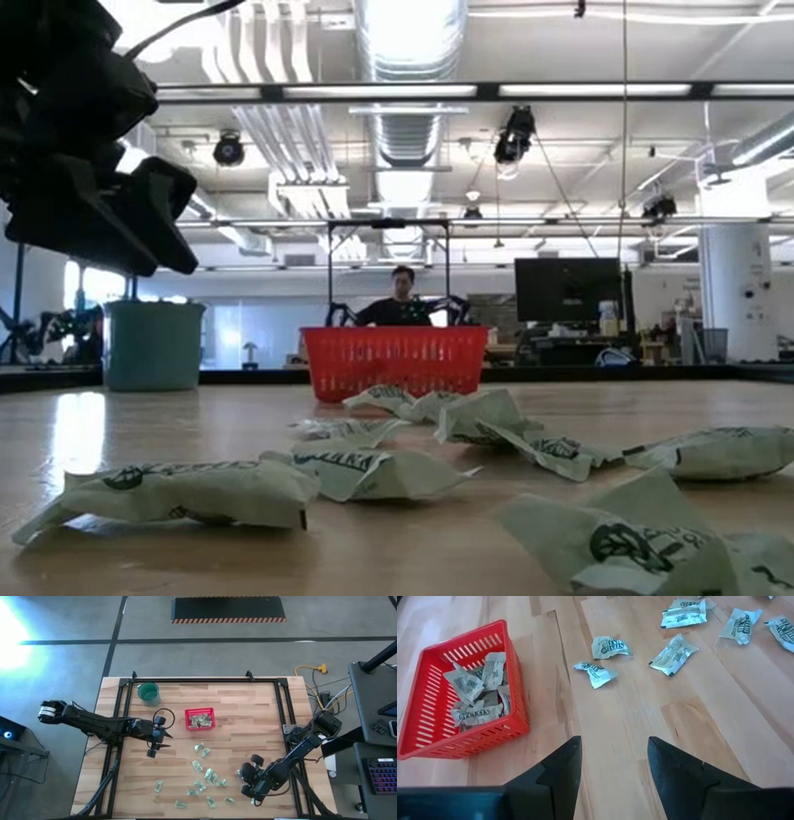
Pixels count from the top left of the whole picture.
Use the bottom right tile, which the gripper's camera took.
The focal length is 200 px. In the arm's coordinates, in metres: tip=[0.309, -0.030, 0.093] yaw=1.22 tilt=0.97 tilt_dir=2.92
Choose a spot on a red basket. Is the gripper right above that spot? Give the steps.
Red basket: pixel (434, 726)
Going straight down, the gripper lands at: (626, 786)
Offset right in the image ~ -0.200 m
Offset up in the image ~ 0.062 m
Image right, in the arm's axes = (cos(yaw), sin(yaw)) = (cos(1.22), sin(1.22)) = (0.344, 0.939)
Image up, in the arm's axes = (-sin(yaw), cos(yaw)) = (-0.939, 0.344)
Move = offset right * image right + offset up * image up = -0.200 * (0.344, 0.939) + 0.062 * (-0.939, 0.344) = (-0.127, -0.166) m
Goal = tip + move = (0.309, -0.030) + (-0.127, -0.166) = (0.182, -0.196) m
Length of the move = sqrt((-0.127)**2 + (-0.166)**2) = 0.209 m
Lined up (within 0.02 m)? 0.209 >= 0.02, so no
